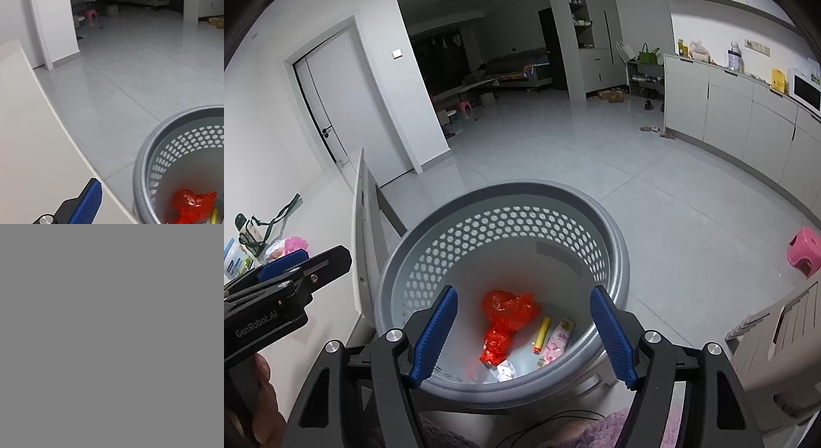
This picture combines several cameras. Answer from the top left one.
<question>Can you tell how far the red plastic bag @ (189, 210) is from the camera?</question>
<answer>Around 33.7cm.</answer>
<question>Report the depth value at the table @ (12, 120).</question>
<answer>Looks like 31.9cm.</answer>
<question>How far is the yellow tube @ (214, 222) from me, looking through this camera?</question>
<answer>Maybe 35.1cm.</answer>
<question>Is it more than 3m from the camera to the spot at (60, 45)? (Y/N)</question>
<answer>N</answer>
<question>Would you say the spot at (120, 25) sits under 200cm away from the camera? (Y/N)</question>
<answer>N</answer>
